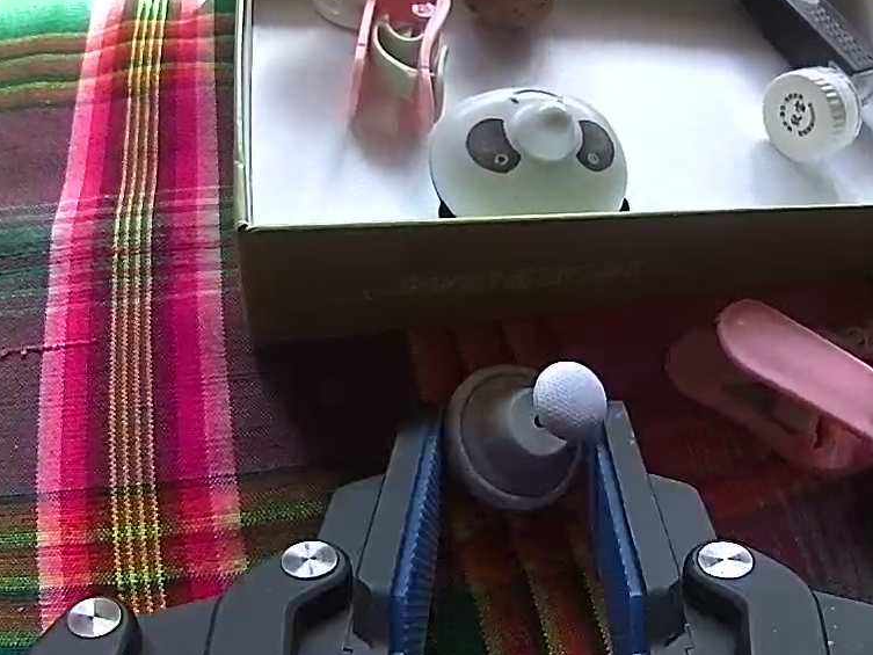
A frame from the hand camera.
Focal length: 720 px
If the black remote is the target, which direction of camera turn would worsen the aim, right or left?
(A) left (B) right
A
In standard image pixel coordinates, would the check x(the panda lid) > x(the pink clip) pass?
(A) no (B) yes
B
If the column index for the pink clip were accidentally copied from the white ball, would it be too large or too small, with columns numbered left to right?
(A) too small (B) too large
B
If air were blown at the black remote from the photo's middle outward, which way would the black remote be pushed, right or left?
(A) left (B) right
B
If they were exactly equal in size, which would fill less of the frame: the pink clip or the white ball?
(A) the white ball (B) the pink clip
B
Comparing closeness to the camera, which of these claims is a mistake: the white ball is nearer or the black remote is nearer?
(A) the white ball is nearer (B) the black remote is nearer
B
